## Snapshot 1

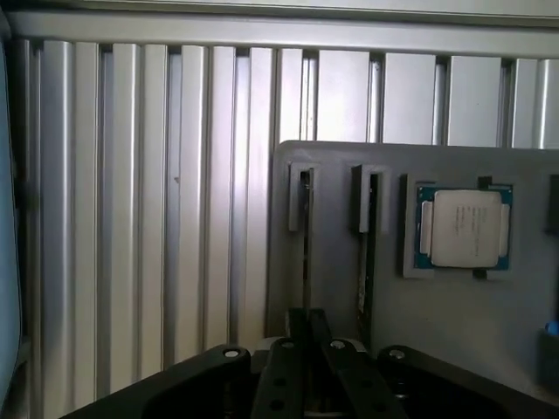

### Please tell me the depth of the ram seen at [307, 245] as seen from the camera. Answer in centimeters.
19.7 cm

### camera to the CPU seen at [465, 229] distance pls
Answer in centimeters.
18.6 cm

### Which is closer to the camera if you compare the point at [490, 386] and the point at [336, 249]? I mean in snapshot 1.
the point at [490, 386]

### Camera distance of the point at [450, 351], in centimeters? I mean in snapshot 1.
20.2 cm

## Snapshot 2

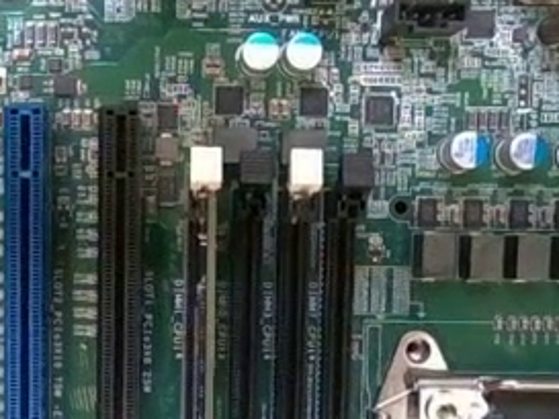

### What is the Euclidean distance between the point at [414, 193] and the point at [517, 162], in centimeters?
2.2 cm

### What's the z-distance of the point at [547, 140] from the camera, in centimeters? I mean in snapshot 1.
20.6 cm

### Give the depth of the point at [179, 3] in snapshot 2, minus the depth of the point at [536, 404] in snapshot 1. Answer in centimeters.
10.8 cm

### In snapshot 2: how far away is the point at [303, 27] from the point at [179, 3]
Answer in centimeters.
2.8 cm

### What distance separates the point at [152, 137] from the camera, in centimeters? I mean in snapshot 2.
18.2 cm

